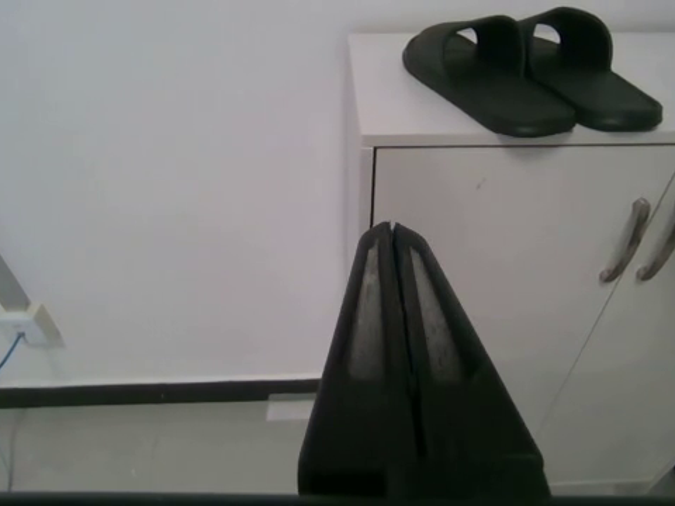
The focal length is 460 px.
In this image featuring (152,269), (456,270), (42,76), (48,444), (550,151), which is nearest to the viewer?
(550,151)

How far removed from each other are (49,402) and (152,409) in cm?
21.9

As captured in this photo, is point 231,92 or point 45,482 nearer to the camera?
point 231,92

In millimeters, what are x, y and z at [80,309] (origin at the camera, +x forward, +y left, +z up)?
(849, 470, -104)

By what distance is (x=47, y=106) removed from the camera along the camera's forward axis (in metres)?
0.616

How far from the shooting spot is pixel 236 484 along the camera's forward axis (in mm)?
909

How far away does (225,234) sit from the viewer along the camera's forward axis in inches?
29.72

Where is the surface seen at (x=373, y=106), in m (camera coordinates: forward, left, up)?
(0.378, -0.029, 0.121)

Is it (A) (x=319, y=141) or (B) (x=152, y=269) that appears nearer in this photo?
(A) (x=319, y=141)

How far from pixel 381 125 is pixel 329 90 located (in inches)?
11.70

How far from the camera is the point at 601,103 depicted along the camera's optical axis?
0.353 m

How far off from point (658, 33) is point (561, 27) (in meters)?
0.291

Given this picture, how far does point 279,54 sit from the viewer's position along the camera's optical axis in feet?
1.931

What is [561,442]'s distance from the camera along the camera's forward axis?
686mm

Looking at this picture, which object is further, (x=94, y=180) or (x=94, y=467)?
(x=94, y=467)

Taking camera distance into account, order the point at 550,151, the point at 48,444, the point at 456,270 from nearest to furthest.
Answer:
the point at 550,151
the point at 456,270
the point at 48,444

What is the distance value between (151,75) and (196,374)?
62.6cm

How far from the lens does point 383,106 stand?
379 mm

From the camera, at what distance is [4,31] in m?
0.560

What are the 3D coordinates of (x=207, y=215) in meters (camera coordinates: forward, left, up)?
(0.733, 0.206, 0.059)

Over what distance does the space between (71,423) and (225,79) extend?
2.737 ft

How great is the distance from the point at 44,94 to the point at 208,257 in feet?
1.059

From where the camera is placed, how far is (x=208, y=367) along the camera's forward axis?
0.974 m
